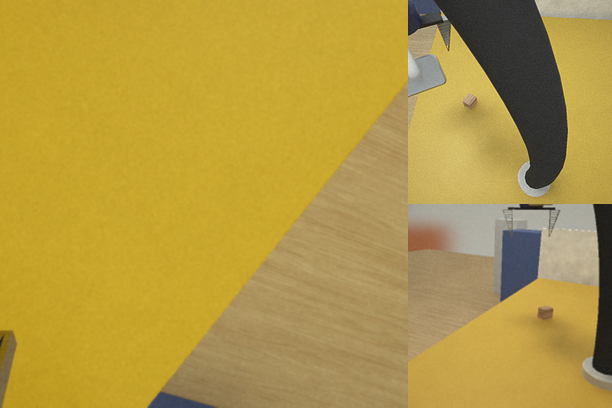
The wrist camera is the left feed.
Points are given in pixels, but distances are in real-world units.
Operator: Work out how far the spot at (347, 184) is from the spot at (187, 363).
Robot: about 0.71 meters
Operator: Work out how far the spot at (252, 382) is from the spot at (354, 299).
Robot: about 0.42 meters
Operator: Work out how far the spot at (70, 166) is from the spot at (12, 255).
Robot: about 0.10 meters
Operator: Is the spot at (70, 166) in front of the spot at (354, 299), as seen from the camera? Reply YES or NO.
Robot: YES
Operator: Is the spot at (12, 255) less than 0.2 meters out from the lens? Reply YES or NO.
Robot: NO
Operator: Can you tell how far the spot at (252, 382) is from the camera?
Robot: about 1.77 meters
Operator: Check the photo: how much farther is the spot at (187, 363) than the spot at (347, 184)?
Robot: about 0.44 meters
